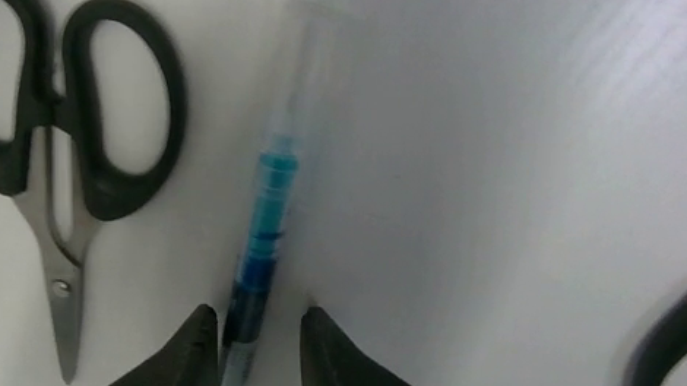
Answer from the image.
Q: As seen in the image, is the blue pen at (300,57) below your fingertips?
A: no
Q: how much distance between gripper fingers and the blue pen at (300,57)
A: 67 millimeters
